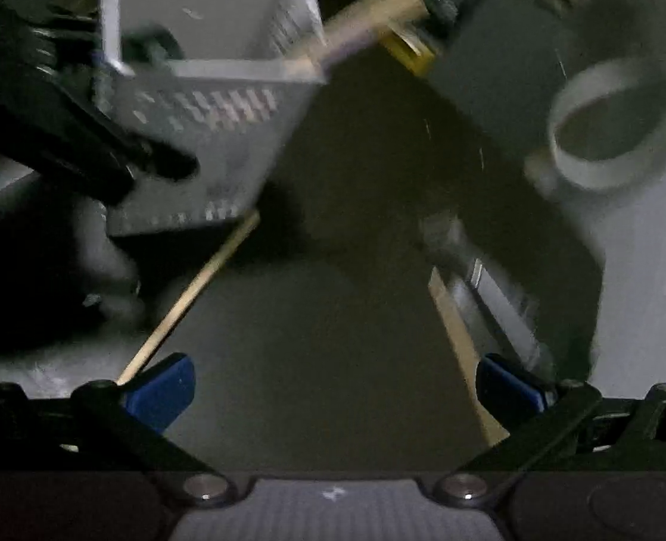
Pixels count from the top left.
Is the spot at pixel [445, 405] more than 5 inches from where the picture was taken?
Answer:
Yes.
Work out how far the spot at pixel [516, 75] is from the camera's viewpoint.
Answer:
39.9 inches.
Let me check the distance from the spot at pixel [309, 200] to the spot at pixel [77, 377].
Answer:
8.8 inches.
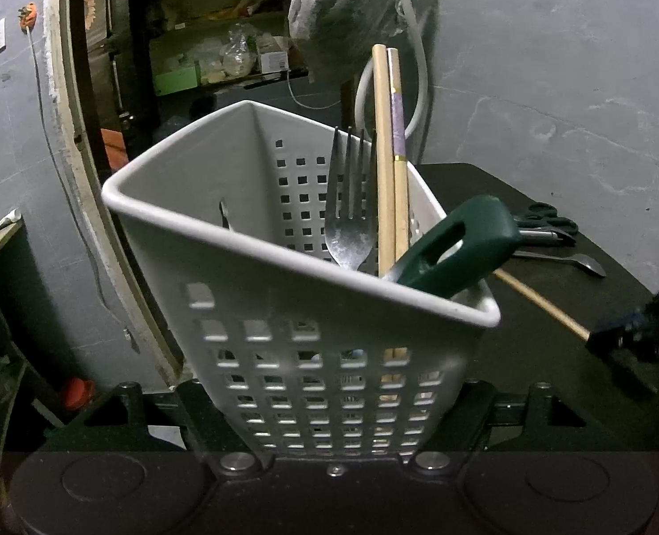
Is the spot at pixel [413, 71] more than 50 inches from where the picture was taken?
Answer:
No.
Work out how far the spot at pixel [364, 440] is from the camera's viewpoint.
Answer:
3.7 inches.
Let me check the distance from the spot at pixel [368, 481] to the spot at pixel [183, 189].
Answer:
3.7 inches.
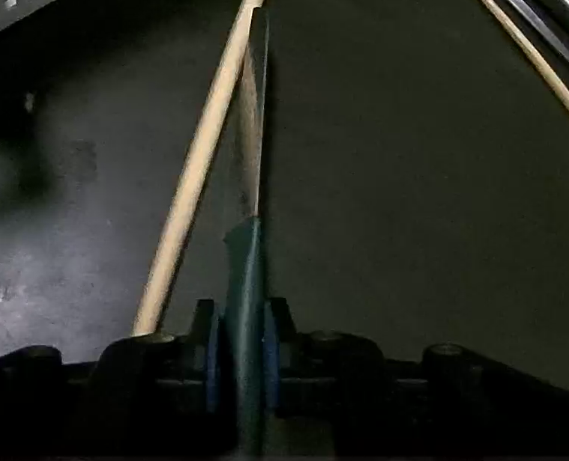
Is the spot at pixel [528, 339] more than 10 inches from where the picture was taken?
Answer:
No.
Work out how far the spot at pixel [372, 191] is from the camera's viewpoint.
Answer:
8.5 inches.
Let me check the distance from the spot at pixel [426, 313] to the spot at pixel [390, 125].
Answer:
3.1 inches.
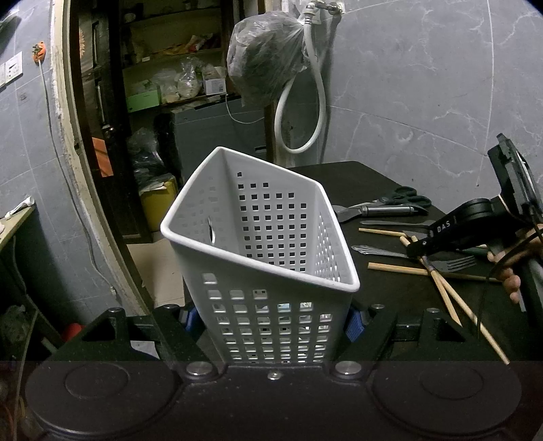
Is the spot at pixel [233, 353] more than 3 inches from where the picture was taken?
Answer:
Yes.
Work out how far the spot at pixel [178, 341] is from the camera's viewpoint.
Answer:
3.0 inches.
Let me check the distance from the spot at pixel [233, 353] to the spot at pixel [277, 91].
Answer:
27.0 inches.
